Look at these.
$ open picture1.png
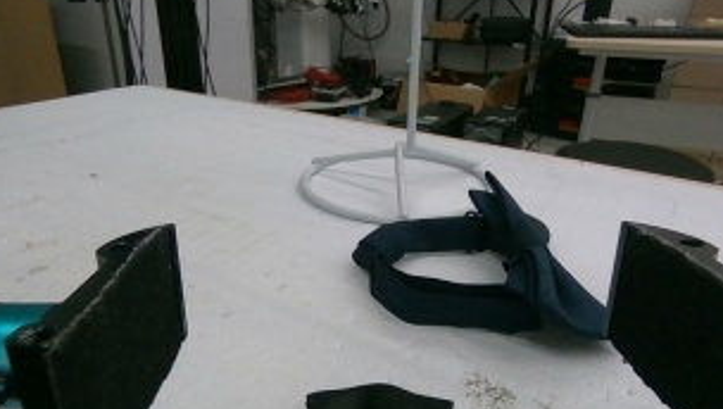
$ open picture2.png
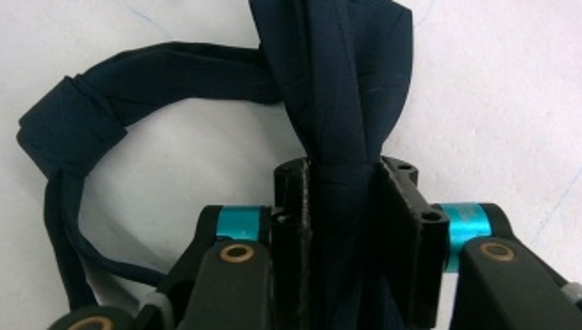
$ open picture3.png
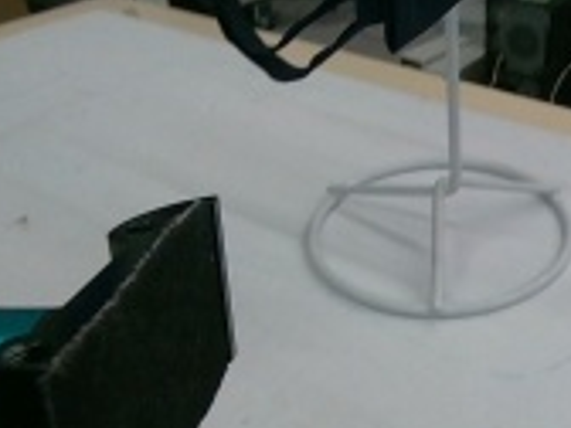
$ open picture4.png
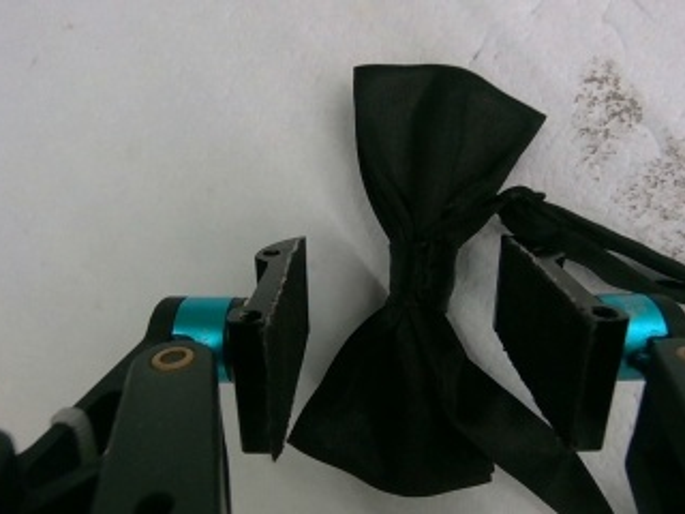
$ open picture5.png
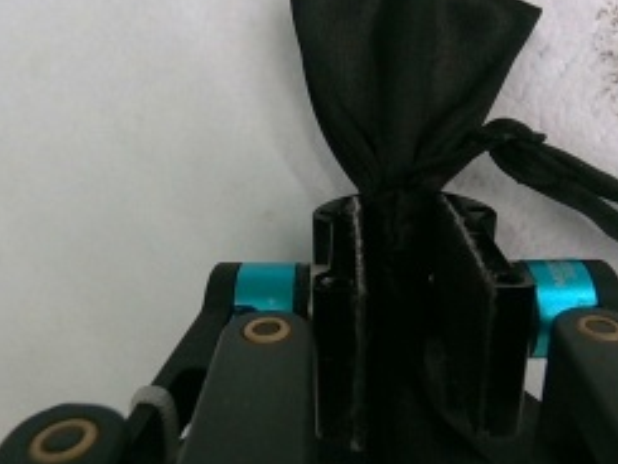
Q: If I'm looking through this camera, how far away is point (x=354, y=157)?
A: Approx. 9.2cm.
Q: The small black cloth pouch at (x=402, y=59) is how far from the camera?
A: Approx. 8.9cm.
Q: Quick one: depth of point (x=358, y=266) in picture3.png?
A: Approx. 36.2cm.
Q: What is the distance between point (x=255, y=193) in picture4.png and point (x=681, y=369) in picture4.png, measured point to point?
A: Approx. 10.0cm.
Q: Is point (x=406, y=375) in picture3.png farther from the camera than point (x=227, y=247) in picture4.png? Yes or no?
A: Yes.
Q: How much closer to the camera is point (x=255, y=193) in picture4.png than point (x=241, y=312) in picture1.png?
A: 10.0cm.
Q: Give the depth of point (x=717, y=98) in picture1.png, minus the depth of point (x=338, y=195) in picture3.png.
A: 150.7cm.
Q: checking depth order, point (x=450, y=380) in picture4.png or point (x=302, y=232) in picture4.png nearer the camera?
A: Point (x=450, y=380) in picture4.png.
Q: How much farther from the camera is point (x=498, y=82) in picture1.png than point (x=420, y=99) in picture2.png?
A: 240.8cm.
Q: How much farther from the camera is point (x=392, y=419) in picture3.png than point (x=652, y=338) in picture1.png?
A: 19.0cm.
